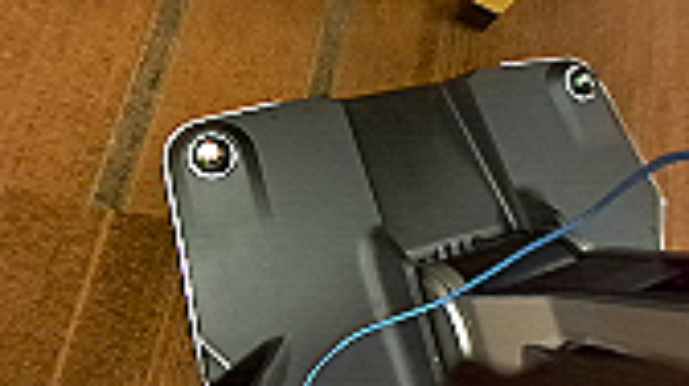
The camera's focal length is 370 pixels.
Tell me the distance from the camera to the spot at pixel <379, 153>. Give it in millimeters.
About 508 mm from the camera.

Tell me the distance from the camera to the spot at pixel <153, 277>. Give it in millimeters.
About 646 mm from the camera.

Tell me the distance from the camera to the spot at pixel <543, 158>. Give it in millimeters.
About 526 mm from the camera.

